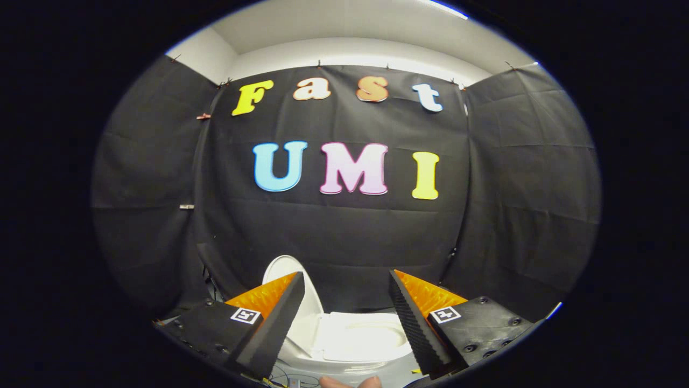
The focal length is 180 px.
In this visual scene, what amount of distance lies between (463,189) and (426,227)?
1.240 feet

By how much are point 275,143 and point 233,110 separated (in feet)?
1.714

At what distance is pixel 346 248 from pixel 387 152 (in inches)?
25.53

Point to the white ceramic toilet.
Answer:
[344,355]

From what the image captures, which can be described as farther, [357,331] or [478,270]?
[478,270]

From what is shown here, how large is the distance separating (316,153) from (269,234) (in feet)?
1.922

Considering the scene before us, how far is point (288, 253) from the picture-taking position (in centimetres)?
93.6

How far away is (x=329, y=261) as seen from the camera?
0.941 meters

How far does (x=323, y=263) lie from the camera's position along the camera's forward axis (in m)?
0.941

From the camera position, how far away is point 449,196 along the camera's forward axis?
3.094 ft

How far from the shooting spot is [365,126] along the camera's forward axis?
3.034ft

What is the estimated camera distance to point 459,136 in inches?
36.57

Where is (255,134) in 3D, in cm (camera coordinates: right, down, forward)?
(-57.2, -47.0, 90.6)

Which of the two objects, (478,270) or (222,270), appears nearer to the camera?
(478,270)

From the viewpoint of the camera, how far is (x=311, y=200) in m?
0.932

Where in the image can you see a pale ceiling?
[344, 32]

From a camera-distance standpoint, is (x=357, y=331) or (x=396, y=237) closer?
(x=357, y=331)

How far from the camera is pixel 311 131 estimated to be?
3.014 feet

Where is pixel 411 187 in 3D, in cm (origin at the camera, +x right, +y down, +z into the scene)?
(34.8, -8.8, 93.7)
